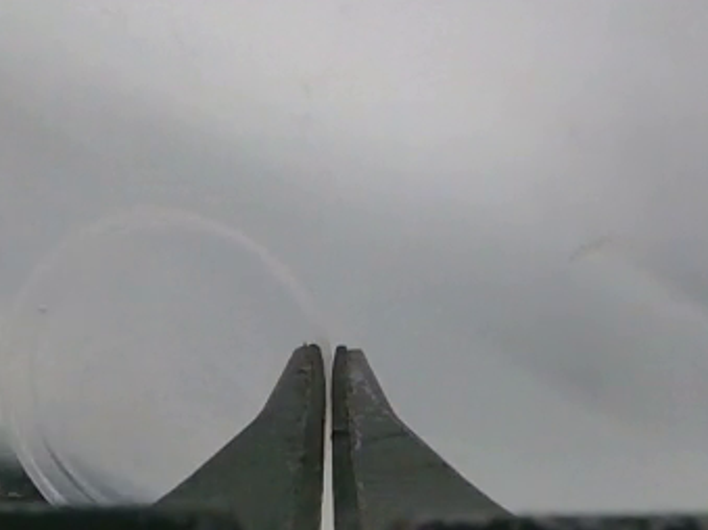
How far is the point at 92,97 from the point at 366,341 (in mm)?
113

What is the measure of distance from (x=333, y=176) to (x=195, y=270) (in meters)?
0.051

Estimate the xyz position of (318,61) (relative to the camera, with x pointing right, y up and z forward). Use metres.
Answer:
(-0.011, 0.064, 0.256)

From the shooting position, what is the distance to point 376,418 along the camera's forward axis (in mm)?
110

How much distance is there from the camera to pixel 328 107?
25.5 cm

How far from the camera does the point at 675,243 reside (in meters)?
0.258

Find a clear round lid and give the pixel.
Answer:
[151,359]

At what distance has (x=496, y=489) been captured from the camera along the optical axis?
248 millimetres

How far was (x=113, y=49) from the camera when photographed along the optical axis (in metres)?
0.253

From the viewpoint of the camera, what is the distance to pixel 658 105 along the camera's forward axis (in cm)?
26.1

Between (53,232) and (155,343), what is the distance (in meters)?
0.047

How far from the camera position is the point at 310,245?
25.1cm

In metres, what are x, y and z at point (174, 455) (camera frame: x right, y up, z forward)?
(-0.053, -0.056, 0.237)

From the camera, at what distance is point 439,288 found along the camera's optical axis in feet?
0.828

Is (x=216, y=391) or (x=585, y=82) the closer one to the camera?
(x=216, y=391)

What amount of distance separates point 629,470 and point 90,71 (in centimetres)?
20.7
